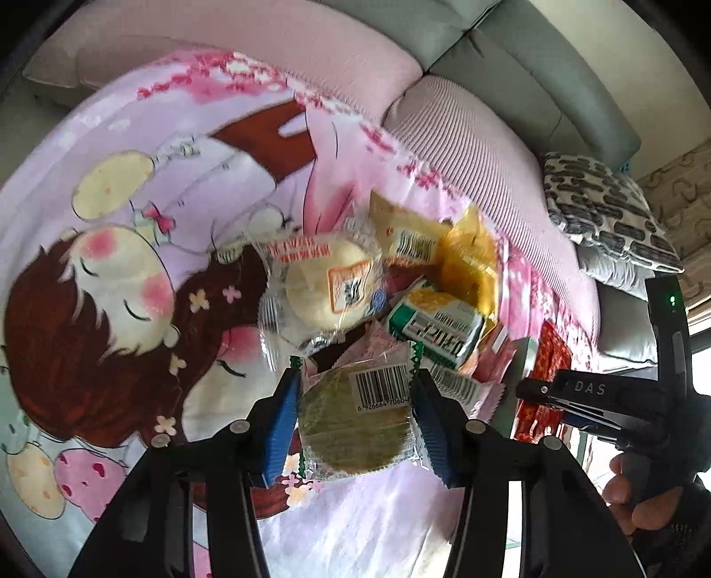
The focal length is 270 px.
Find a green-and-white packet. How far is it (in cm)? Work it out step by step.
Pixel: (433, 327)
Edges: (399, 300), (476, 348)
Size in the image = √((476 − 399)² + (348 − 300)²) = 91 px
Real size ≈ 6.7 cm
Depth = focal length × real size ÷ size in the image = 270 × 6.7 ÷ 91 = 19.9 cm
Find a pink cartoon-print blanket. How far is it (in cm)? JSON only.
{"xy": [133, 222], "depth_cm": 12.6}
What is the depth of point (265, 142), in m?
0.189
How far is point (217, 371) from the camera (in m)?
0.144
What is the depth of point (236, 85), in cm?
19.3
